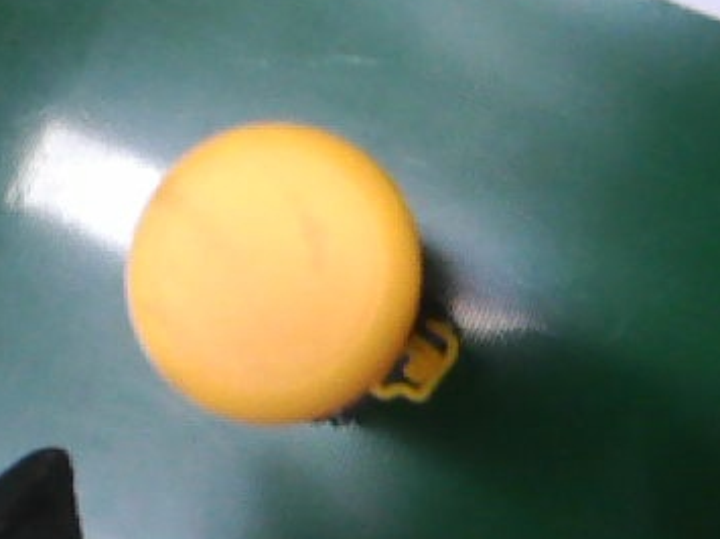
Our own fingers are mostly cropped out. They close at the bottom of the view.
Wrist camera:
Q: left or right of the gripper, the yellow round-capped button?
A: left
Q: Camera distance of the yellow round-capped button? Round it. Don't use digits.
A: five inches
